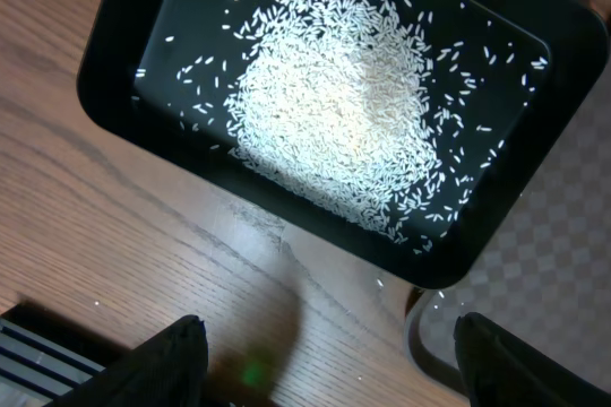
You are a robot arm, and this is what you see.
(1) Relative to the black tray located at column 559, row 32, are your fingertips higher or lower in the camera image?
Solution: lower
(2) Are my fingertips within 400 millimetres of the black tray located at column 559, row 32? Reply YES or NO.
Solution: YES
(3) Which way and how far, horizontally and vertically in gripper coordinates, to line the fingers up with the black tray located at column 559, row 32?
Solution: 142 millimetres to the right, then 69 millimetres up
